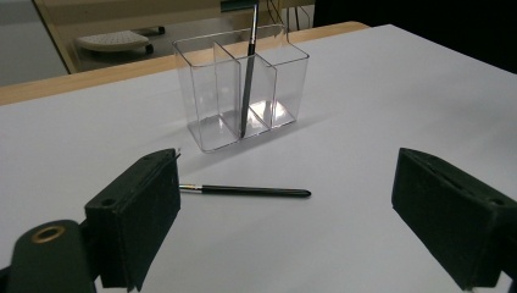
1. Before I do anything, I need to know how wide the organizer is. Measure in centimetres.
12.8 cm.
2. Distance, the organizer at [281, 65] to the black pen at [207, 189] in centimetres?
14.0 cm.
